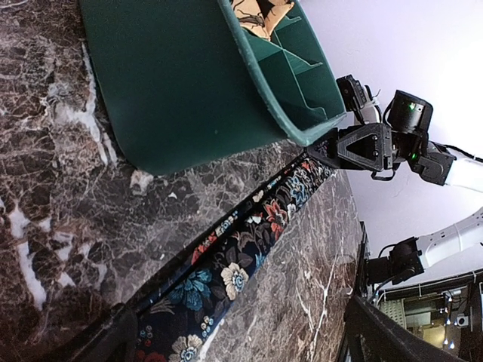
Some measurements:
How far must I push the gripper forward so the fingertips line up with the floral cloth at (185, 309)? around 0.7 inches
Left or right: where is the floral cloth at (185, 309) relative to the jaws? left
